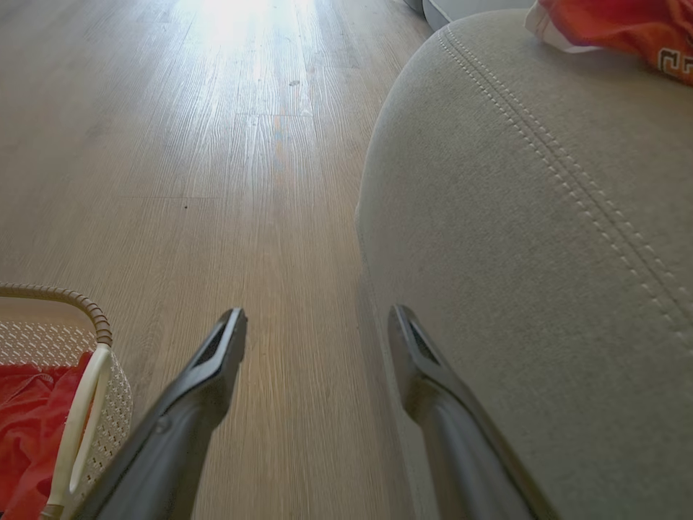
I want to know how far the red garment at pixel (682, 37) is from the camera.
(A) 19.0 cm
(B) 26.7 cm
(A) 19.0 cm
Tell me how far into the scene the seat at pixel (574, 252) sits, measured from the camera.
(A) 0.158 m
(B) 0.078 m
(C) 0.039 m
(A) 0.158 m
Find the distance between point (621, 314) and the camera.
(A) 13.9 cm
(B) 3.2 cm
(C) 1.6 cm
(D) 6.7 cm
(A) 13.9 cm
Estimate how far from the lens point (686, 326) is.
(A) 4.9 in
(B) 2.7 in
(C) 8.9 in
(A) 4.9 in
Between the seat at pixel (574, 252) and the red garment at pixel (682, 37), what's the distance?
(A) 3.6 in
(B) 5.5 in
(B) 5.5 in
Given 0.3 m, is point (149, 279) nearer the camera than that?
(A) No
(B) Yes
(A) No
